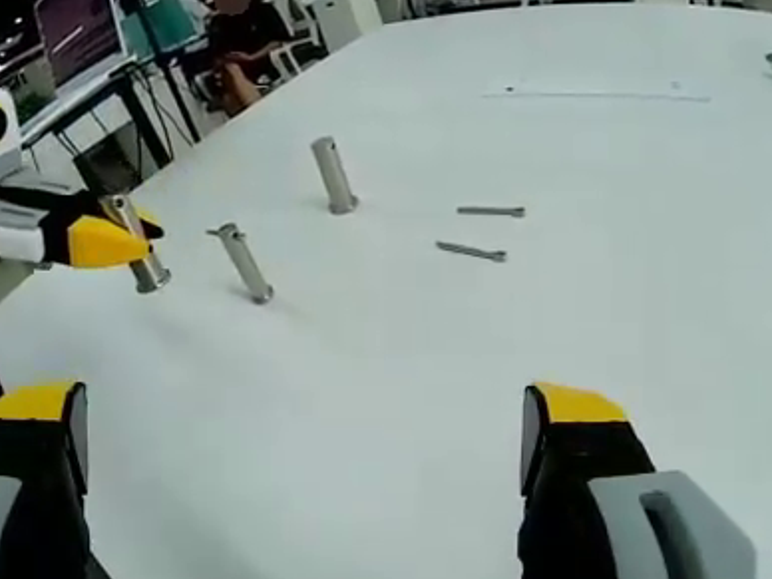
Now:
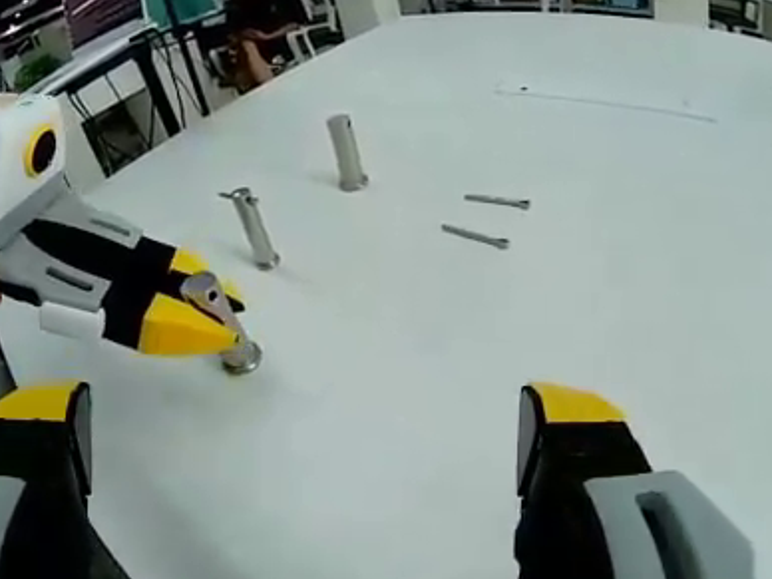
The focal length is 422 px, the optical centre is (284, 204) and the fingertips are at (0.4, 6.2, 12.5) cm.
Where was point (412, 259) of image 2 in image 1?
[405, 280]
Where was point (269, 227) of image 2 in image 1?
[259, 262]
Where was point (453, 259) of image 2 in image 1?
[448, 276]
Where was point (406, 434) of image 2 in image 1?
[408, 461]
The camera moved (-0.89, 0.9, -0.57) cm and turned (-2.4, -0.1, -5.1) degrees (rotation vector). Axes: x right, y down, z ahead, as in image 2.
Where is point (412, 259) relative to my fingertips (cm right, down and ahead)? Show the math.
Match in image 1: (405, 280)
Lens distortion: too large to triangulate
Depth by eye ≈ 27.0 cm
Right of the camera ≈ 8.6 cm
Down from the camera ≈ 3.7 cm
From the fingertips = (right, down, depth) - fingertips = (8.6, 3.7, 27.0) - (0.4, 6.2, 12.5) = (8.2, -2.5, 14.5) cm
Between the fingers? no
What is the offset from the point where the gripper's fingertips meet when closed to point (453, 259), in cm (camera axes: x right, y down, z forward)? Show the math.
Match in image 1: (448, 276)
Lens distortion: too large to triangulate
Depth by eye ≈ 25.7 cm
Right of the camera ≈ 11.0 cm
Down from the camera ≈ 3.6 cm
From the fingertips = (right, down, depth) - fingertips = (11.0, 3.6, 25.7) - (0.4, 6.2, 12.5) = (10.6, -2.6, 13.2) cm
Between the fingers? no
